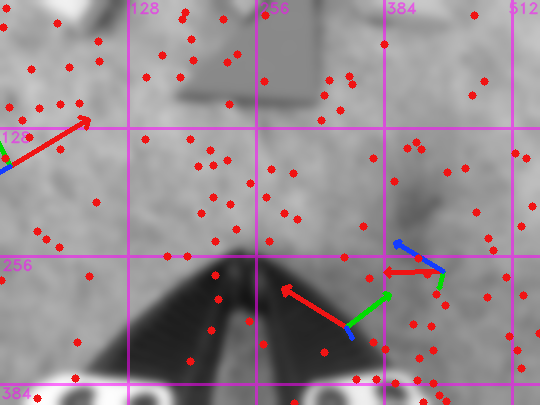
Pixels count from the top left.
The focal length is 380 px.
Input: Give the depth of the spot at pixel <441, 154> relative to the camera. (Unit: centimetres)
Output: Approximately 15.1 cm.
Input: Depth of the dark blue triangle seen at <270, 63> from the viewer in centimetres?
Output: Approximately 13.1 cm.
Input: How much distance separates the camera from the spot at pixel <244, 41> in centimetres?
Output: Approximately 12.9 cm.
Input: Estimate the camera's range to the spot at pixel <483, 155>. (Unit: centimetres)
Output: Approximately 15.4 cm.
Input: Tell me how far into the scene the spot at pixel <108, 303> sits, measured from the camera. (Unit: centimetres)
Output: Approximately 12.5 cm.
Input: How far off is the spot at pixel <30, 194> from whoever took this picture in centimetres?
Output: Approximately 12.2 cm.
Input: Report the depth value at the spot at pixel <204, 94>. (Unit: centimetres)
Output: Approximately 12.7 cm.
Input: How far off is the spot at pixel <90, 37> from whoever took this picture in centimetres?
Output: Approximately 12.8 cm.
